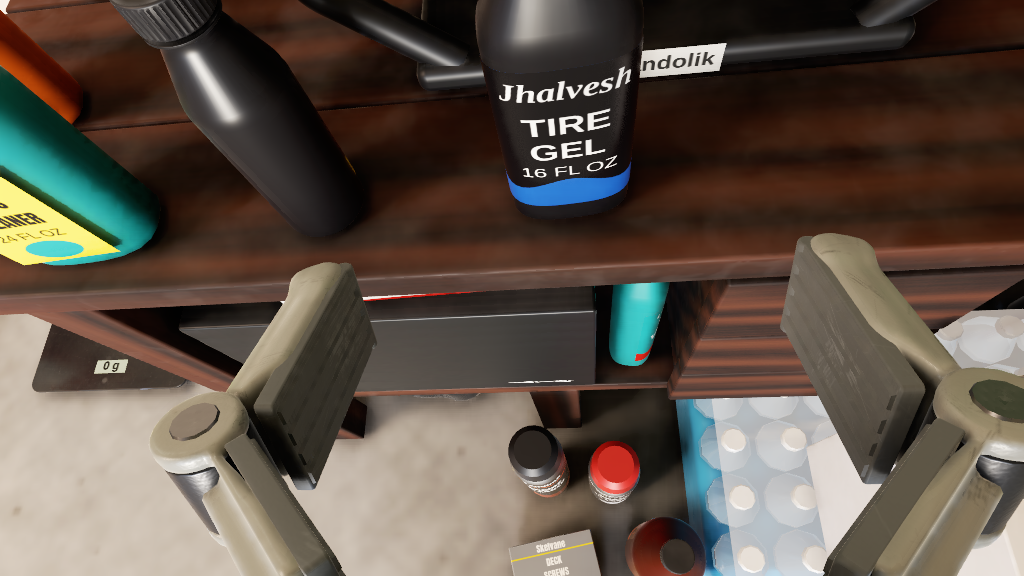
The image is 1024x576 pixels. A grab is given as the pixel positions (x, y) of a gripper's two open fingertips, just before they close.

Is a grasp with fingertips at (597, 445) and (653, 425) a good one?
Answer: No

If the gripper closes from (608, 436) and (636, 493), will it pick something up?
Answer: Yes

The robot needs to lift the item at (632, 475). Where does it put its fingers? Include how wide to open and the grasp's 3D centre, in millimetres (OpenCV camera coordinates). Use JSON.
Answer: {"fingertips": [[584, 458], [644, 478]], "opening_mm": 77, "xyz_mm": [128, 226, 735]}

